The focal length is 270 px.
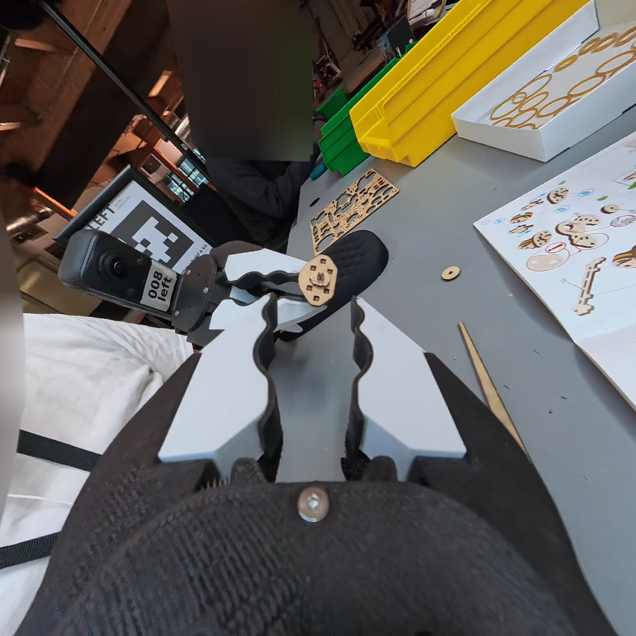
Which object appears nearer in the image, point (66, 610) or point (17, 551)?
point (66, 610)

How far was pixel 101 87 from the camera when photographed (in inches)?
148.56

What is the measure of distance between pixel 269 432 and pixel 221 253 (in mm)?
202

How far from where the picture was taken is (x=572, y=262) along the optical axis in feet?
0.540

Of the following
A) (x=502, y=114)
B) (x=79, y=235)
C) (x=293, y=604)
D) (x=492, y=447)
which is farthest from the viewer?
(x=502, y=114)

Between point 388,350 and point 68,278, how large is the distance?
0.679ft

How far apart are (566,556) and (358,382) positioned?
52mm

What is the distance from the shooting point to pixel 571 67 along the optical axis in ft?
1.004

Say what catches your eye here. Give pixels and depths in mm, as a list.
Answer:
- grey table (430, 240): 287 mm
- thin wooden stick (489, 386): 162 mm
- punched-out sheet (351, 206): 501 mm
- loose little disc (451, 273): 235 mm

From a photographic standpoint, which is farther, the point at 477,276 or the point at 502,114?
the point at 502,114

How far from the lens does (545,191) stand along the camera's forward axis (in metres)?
0.224

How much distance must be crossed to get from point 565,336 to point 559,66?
0.386 metres

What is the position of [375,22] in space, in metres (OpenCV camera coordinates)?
(1.008, -5.219, 4.705)

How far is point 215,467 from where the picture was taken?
0.207ft

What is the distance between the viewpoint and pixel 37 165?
4.099m

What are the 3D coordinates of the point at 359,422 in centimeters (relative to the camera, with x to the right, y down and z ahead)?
(1.1, 2.8, 7.2)

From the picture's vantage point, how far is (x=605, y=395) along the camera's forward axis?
128 millimetres

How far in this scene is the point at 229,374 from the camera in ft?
0.275
